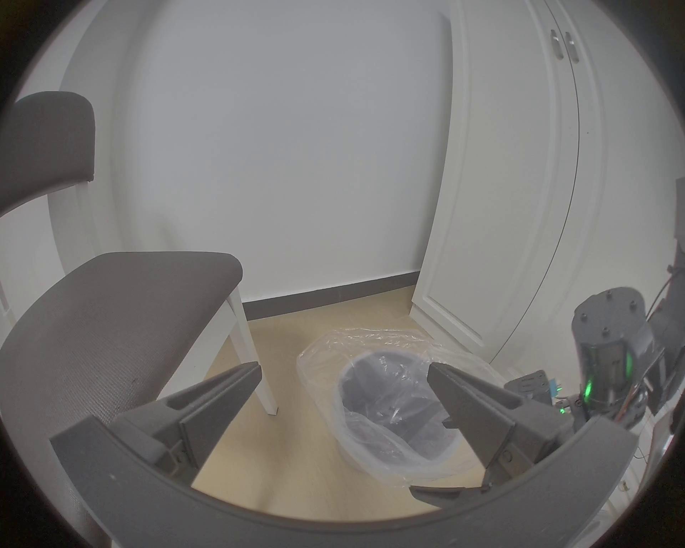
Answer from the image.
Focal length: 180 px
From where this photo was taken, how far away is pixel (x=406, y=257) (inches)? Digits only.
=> 36.3
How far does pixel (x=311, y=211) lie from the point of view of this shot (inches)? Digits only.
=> 24.4
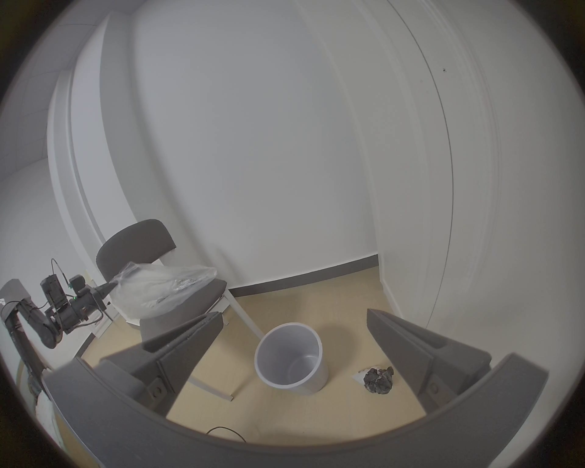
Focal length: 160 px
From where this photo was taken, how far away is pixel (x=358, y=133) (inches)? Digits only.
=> 16.5
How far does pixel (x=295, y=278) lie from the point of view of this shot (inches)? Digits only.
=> 39.7
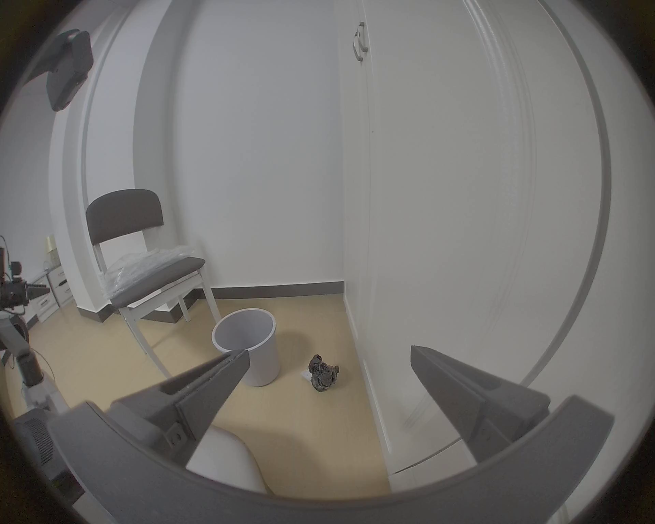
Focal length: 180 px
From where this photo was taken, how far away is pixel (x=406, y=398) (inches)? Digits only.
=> 9.9
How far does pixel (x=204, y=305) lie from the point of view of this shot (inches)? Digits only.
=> 41.2
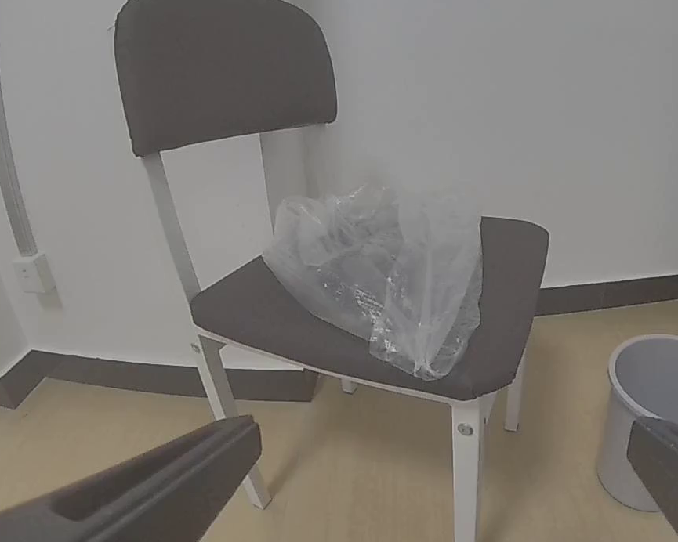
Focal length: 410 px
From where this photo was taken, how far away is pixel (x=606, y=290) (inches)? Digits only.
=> 39.4
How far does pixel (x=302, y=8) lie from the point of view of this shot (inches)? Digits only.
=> 31.9
